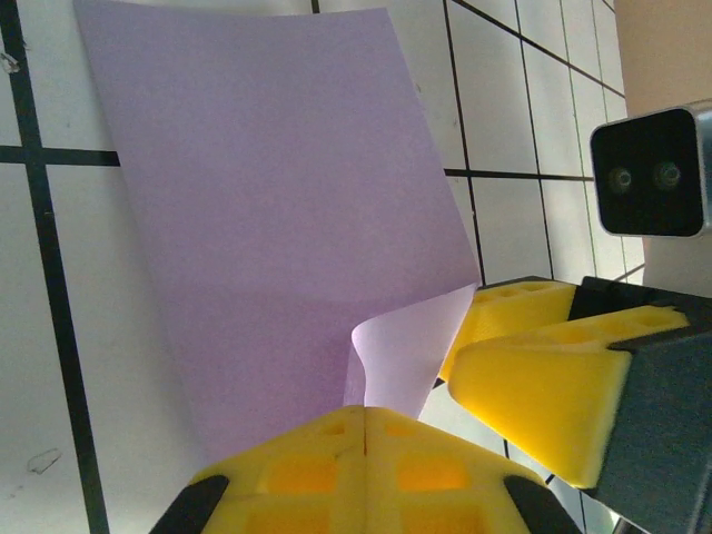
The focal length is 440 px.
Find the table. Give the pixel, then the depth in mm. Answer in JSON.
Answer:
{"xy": [106, 300], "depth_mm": 111}

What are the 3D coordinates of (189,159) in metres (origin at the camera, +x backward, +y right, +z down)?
(-0.129, -0.048, -0.032)

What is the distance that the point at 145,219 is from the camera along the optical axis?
0.119 meters

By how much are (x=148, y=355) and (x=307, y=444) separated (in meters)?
0.064

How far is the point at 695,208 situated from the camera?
0.134m

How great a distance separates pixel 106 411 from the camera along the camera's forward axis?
109 mm

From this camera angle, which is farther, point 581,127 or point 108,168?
point 581,127

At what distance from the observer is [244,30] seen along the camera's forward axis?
146 millimetres

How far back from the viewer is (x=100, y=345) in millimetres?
109

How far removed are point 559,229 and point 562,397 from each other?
0.855 feet

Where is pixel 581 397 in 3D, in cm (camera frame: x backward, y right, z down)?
(-10.0, 5.2, 2.9)

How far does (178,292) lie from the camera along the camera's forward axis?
0.124 meters

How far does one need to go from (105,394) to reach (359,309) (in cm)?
9.2

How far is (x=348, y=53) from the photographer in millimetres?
181

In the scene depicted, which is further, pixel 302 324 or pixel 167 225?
pixel 302 324

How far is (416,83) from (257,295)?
0.137 m

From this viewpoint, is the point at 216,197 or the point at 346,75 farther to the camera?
the point at 346,75

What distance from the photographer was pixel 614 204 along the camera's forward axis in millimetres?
158
